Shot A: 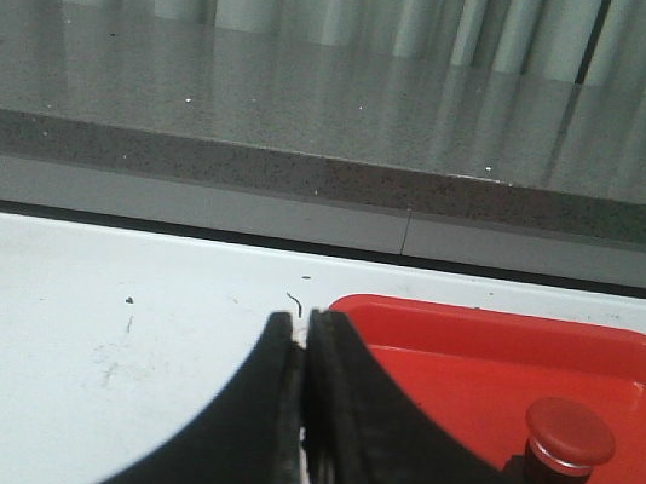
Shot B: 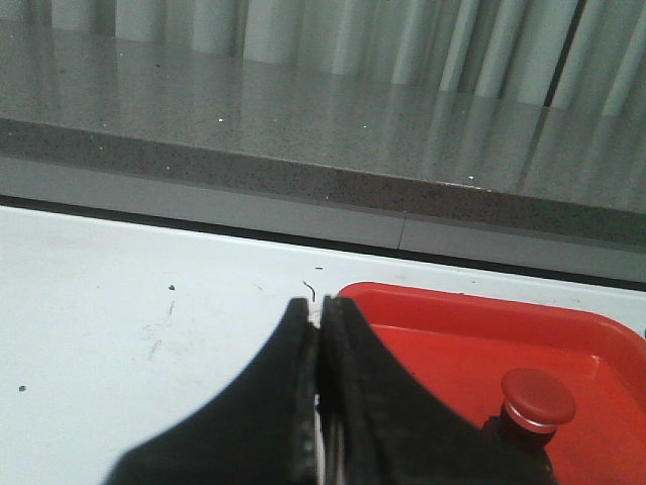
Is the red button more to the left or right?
Right
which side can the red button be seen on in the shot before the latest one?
Right
